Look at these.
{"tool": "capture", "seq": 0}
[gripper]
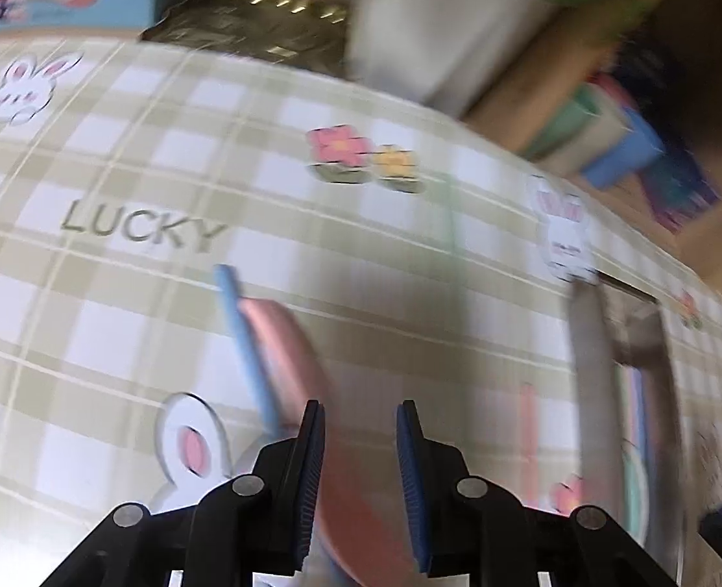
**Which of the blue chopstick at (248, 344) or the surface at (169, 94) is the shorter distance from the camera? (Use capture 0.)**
the blue chopstick at (248, 344)

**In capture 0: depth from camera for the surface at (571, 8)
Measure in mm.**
216 millimeters

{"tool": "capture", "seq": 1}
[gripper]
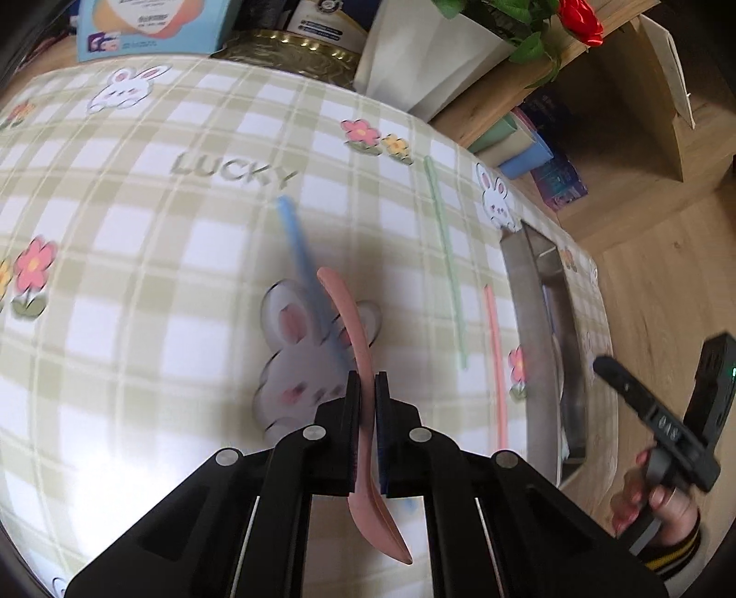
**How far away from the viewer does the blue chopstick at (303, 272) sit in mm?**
170 millimeters

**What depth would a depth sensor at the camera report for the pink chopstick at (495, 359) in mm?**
232 millimeters

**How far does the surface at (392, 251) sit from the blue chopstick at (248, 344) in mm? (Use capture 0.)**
101 millimeters

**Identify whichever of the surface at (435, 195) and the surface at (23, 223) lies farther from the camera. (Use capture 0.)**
the surface at (435, 195)

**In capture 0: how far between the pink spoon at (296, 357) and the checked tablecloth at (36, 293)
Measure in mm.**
138 millimeters

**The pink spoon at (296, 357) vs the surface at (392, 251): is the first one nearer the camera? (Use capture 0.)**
yes

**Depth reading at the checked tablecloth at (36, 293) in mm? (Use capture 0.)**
149 millimeters

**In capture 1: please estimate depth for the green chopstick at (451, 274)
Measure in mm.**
236 millimeters

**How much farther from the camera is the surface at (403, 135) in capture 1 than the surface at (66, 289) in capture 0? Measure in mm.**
113 millimeters

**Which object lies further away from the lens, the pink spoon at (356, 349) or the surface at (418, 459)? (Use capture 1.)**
the pink spoon at (356, 349)

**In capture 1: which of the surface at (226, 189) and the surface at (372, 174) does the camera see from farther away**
the surface at (372, 174)

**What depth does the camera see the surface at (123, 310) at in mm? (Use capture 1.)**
110 millimeters

